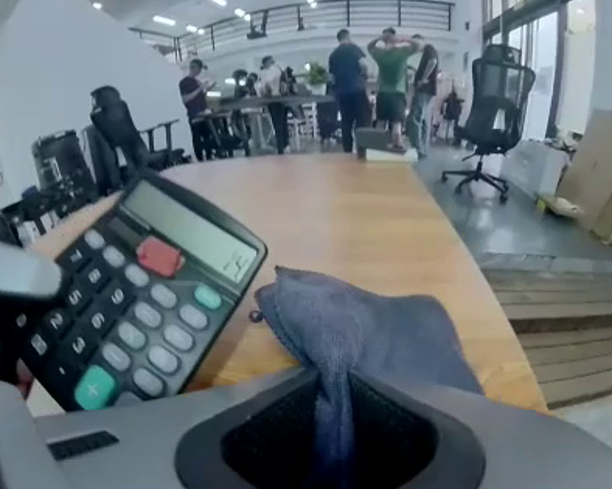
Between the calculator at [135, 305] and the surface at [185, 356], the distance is 4.2 centimetres.
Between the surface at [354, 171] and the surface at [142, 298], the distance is 56.8 centimetres.
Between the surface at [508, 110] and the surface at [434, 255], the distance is 199.9 centimetres.
